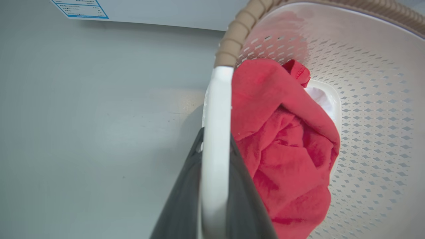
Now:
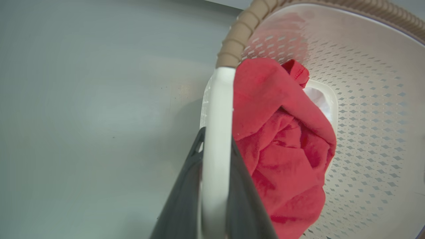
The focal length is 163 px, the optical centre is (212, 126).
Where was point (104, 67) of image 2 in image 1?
[114, 102]
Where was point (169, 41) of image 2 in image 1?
[163, 79]
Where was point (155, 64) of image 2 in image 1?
[153, 97]
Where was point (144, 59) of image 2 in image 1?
[144, 94]
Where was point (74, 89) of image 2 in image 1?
[92, 121]
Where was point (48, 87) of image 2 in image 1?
[73, 120]
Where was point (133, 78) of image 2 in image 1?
[136, 109]
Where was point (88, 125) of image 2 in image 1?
[103, 147]
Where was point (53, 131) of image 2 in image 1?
[77, 153]
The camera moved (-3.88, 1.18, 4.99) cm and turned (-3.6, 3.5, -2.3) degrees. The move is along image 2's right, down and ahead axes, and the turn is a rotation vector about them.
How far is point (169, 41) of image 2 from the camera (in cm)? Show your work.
Match in image 1: (163, 79)
Lens distortion: small
Without the rotation = (163, 79) rotated by (3.6, -3.5, 2.3) degrees = (153, 64)
Disparity in y = 64 - 41 = 23 px
Pixels from centre = 64 - 126 = -62 px
Depth = (focal length × move down - pixels from centre × move ahead) / disparity = (163 × 1.18 - (-62) × 4.99) / 23 = (192.34 - (-309.38)) / 23 = 501.72 / 23 = 21.8 cm
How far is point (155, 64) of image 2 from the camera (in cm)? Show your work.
Match in image 1: (153, 97)
Lens distortion: small
Without the rotation = (153, 97) rotated by (3.6, -3.5, 2.3) degrees = (142, 83)
Disparity in y = 83 - 64 = 19 px
Pixels from centre = 83 - 126 = -43 px
Depth = (focal length × move down - pixels from centre × move ahead) / disparity = (163 × 1.18 - (-43) × 4.99) / 19 = (192.34 - (-214.57)) / 19 = 406.91 / 19 = 21.4 cm
